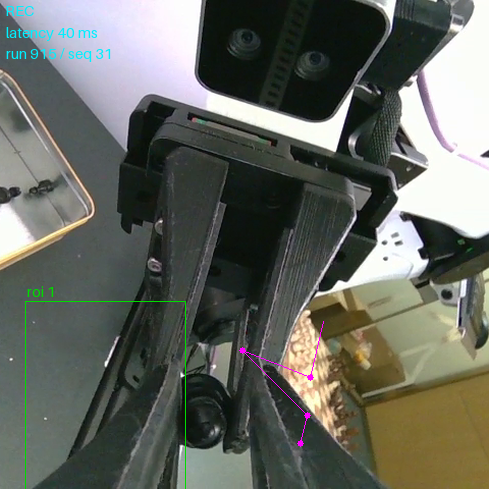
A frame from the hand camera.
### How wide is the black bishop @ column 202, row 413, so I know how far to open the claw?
1.2 centimetres

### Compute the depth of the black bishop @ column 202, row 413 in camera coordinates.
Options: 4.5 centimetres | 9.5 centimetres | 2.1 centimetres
9.5 centimetres

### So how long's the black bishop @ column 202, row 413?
1.8 centimetres

